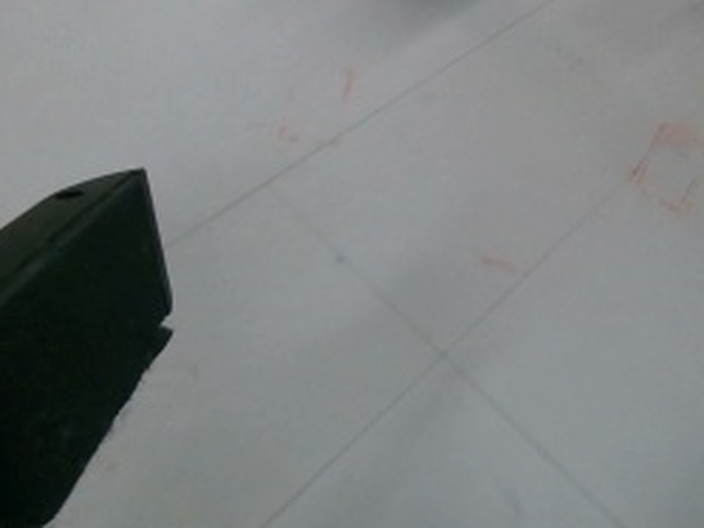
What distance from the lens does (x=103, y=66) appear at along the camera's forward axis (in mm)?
262

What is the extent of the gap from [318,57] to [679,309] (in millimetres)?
181

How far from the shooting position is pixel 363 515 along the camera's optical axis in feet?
0.585

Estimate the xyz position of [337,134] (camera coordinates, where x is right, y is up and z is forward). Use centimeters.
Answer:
(-0.5, 5.2, 24.8)

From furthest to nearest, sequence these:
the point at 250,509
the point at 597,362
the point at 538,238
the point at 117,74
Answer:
1. the point at 117,74
2. the point at 538,238
3. the point at 597,362
4. the point at 250,509

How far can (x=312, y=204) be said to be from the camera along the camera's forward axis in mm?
231

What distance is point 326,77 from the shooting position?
0.264 metres

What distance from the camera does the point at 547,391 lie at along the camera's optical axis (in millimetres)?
197

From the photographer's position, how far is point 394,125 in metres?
0.251

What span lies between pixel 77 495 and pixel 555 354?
0.491 feet

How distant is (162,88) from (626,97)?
200mm

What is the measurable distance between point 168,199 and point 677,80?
0.231 meters

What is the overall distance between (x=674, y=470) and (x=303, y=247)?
0.144 m

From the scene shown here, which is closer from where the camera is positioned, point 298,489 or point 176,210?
point 298,489

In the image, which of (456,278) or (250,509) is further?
(456,278)

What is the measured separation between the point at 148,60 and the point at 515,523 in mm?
226

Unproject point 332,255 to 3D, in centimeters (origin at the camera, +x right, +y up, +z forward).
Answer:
(-0.6, 0.3, 22.1)

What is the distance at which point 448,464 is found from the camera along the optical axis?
0.185 m

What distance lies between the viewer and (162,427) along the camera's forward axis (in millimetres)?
191

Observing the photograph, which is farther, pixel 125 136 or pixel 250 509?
pixel 125 136

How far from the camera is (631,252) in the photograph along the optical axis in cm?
22.3

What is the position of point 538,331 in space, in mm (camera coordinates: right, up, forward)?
(65, -24, 207)

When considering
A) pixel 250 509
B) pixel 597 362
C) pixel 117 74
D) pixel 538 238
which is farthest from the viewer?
pixel 117 74
